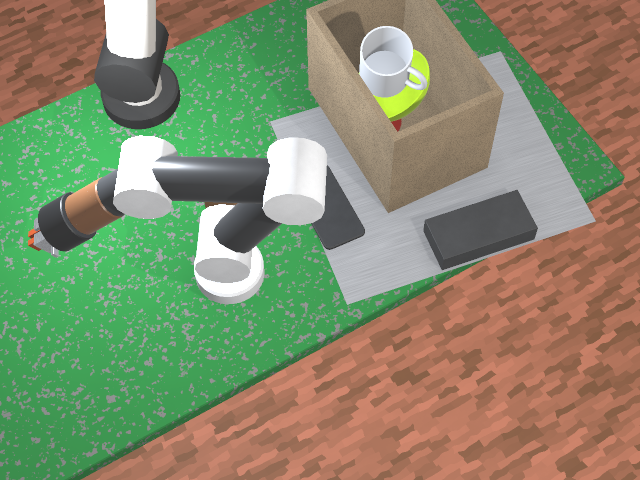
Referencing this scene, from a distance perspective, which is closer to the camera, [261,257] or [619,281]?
[261,257]

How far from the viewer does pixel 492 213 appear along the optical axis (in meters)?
1.944

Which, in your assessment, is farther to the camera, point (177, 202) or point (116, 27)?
point (177, 202)

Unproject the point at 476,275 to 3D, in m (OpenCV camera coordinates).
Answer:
(0.367, 0.083, 2.712)

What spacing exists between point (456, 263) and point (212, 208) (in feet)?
1.378

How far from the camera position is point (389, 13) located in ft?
6.661

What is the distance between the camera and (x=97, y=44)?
305.5 cm

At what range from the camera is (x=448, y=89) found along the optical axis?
2.013 metres

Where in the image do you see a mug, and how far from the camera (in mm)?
(388, 59), 1963 mm

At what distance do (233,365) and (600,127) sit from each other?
4.714ft

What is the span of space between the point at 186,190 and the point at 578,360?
4.063 feet

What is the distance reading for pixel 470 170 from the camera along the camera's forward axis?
2011 mm

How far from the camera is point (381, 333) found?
8.665 ft

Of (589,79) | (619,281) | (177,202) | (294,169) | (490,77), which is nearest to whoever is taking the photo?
(294,169)

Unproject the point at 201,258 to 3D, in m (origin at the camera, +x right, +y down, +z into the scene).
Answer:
(-0.184, 0.029, 1.799)

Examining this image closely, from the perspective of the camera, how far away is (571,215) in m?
1.987

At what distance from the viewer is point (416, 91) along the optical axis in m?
1.977

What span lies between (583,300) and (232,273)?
1.134 metres
